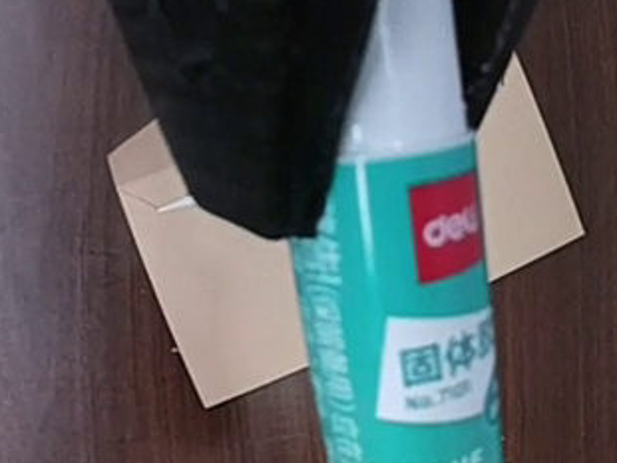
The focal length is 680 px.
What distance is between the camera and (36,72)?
303 millimetres

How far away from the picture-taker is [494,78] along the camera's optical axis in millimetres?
65

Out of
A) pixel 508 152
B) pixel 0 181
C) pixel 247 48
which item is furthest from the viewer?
pixel 508 152

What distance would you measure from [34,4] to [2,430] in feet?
0.668

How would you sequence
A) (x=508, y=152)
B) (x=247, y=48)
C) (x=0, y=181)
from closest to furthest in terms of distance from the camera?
(x=247, y=48)
(x=0, y=181)
(x=508, y=152)

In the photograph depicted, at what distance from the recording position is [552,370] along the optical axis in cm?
34.6

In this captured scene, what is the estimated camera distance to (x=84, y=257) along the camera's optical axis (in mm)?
306

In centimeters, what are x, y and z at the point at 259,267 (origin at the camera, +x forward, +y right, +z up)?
(31.9, -2.3, -1.7)

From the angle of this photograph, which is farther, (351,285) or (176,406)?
(176,406)

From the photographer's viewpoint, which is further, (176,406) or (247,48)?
(176,406)

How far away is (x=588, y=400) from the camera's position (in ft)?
1.149

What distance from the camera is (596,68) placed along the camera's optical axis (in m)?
0.356

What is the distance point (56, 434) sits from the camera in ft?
0.988

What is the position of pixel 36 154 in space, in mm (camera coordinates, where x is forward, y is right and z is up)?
(303, -129, 33)

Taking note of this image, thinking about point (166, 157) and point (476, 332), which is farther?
point (166, 157)

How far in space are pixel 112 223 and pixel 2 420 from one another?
0.363ft

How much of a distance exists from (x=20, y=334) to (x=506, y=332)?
0.242 metres

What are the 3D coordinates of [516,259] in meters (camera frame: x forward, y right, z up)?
(0.342, 0.108, -0.016)

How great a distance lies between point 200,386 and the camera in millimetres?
311

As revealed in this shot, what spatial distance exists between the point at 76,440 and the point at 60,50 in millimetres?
184

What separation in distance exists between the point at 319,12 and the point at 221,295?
0.913 feet

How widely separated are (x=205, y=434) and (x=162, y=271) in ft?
0.262

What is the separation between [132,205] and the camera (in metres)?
0.309
